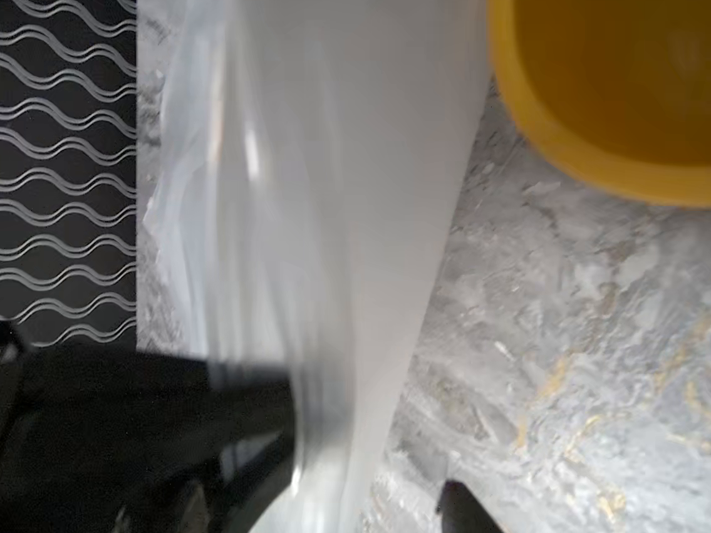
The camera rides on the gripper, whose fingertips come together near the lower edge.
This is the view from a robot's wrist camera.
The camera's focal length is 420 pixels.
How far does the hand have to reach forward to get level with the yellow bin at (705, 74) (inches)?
roughly 3.5 inches
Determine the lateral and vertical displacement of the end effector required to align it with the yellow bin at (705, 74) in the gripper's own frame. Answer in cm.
right by 12.3 centimetres, then up by 8.0 centimetres
